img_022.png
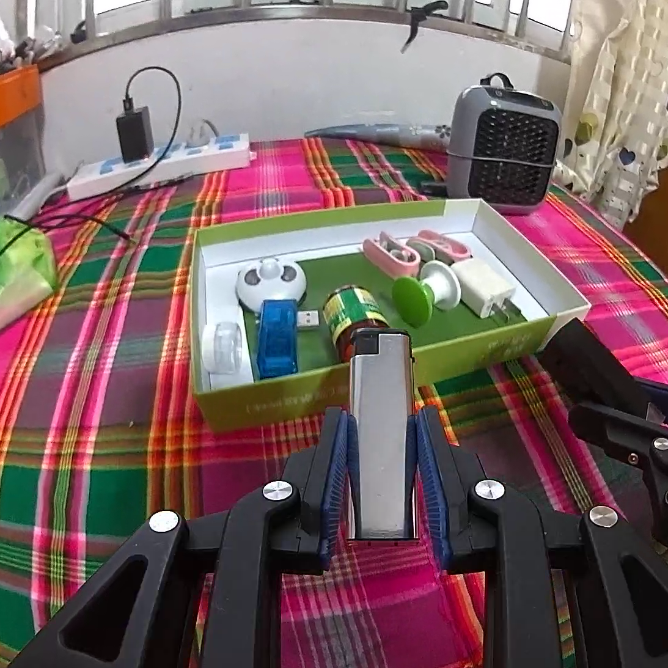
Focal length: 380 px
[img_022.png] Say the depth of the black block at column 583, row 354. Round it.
Maybe 15 cm.
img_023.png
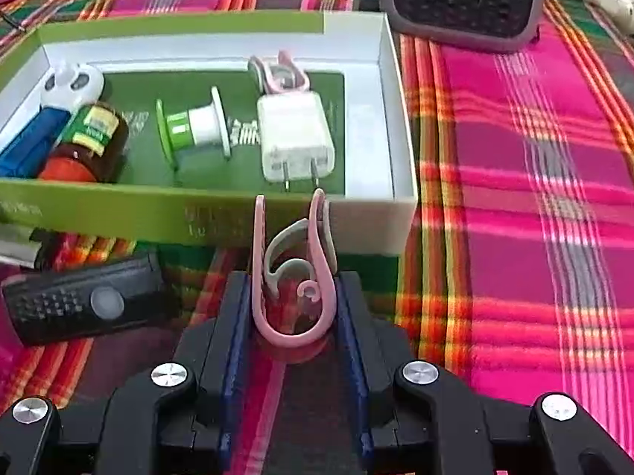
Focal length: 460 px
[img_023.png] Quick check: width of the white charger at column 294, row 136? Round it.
About 3 cm.
